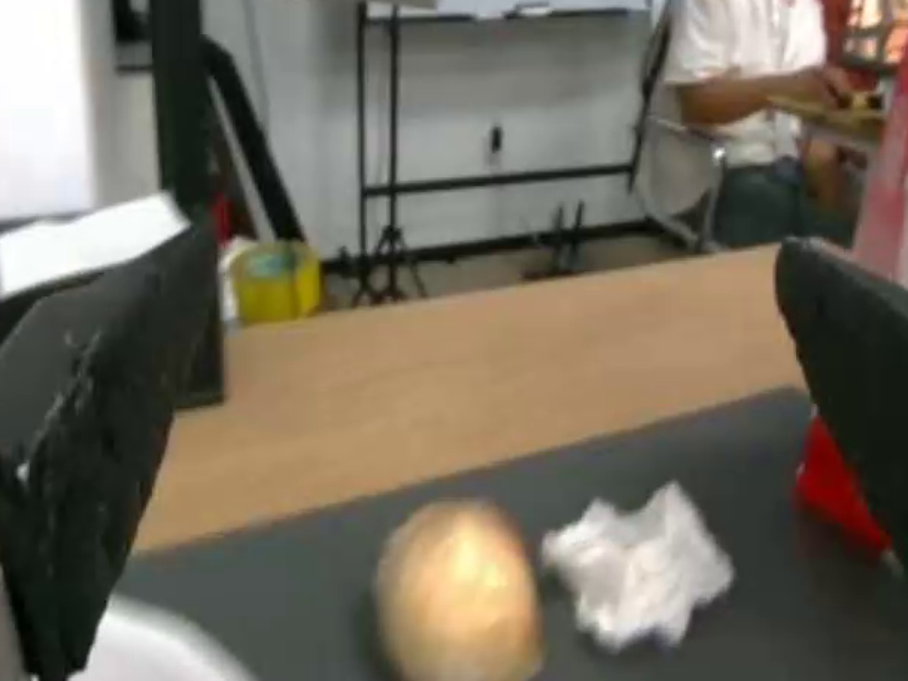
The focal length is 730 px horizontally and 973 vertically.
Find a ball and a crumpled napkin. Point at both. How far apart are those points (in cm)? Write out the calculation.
Ball: at (458, 607), depth ≈ 33.8 cm
Crumpled napkin: at (635, 562), depth ≈ 39.3 cm
Difference across the image ≈ 9.8 cm
Depth difference = 39.3 − 33.8 = 5.5 cm
Total distance = √(difference across the image² + depth difference²) = √(9.8² + 5.5²) = 11.2 cm
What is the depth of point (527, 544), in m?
0.456
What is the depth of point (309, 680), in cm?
37.1
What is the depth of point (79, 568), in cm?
8.3
